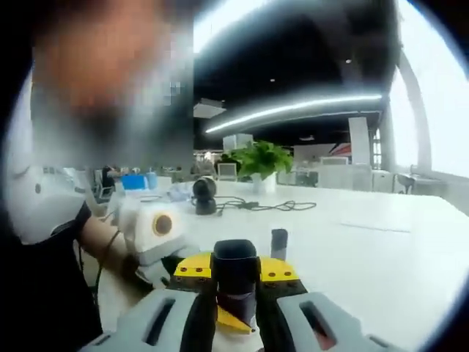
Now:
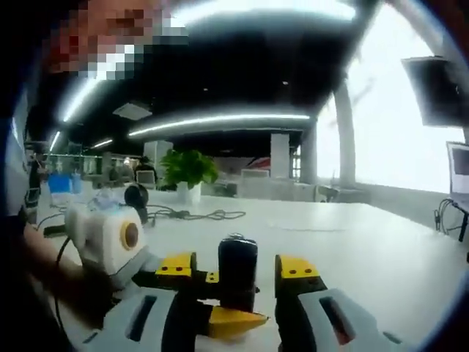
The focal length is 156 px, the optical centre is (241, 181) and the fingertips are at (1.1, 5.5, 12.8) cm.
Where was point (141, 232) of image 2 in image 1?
[177, 222]
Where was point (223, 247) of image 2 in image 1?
[219, 248]
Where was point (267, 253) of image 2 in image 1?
[320, 251]
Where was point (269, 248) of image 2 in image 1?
[325, 246]
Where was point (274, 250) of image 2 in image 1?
[329, 249]
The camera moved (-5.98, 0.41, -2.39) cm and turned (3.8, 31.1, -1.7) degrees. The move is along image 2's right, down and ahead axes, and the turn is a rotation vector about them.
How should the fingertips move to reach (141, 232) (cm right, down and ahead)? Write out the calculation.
In image 1: (177, 222)
Lens distortion: too large to triangulate
Depth by eye ~ 13.7 cm
Right of the camera ~ -11.0 cm
Down from the camera ~ 5.5 cm
Offset = (right, down, depth) - fingertips = (-11.0, 5.5, 13.7) - (1.1, 5.5, 12.8) = (-12.1, 0.0, 0.9) cm
If I closed now, would that point be between the fingertips? no
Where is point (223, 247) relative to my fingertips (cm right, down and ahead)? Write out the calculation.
In image 1: (219, 248)
Lens distortion: small
With the camera's turn undone = (219, 248) rotated by (-3.8, -31.1, 1.7) degrees = (108, 280)
Disparity in x = 108 - 223 = -115 px
Pixels from centre = 108 - 241 = -133 px
Depth = (focal length * move right - pixels from centre * move ahead) / disparity = (156 * (-5.98) - (-133) * (-2.39)) / (-115) = (-932.88 - 317.87) / (-115) = -1250.75 / (-115) = 10.9 cm
Right of the camera ~ -1.4 cm
Down from the camera ~ 4.9 cm
Offset = (right, down, depth) - fingertips = (-1.4, 4.9, 10.9) - (1.1, 5.5, 12.8) = (-2.5, -0.6, -1.9) cm
If I closed now, would that point be between the fingertips? maybe
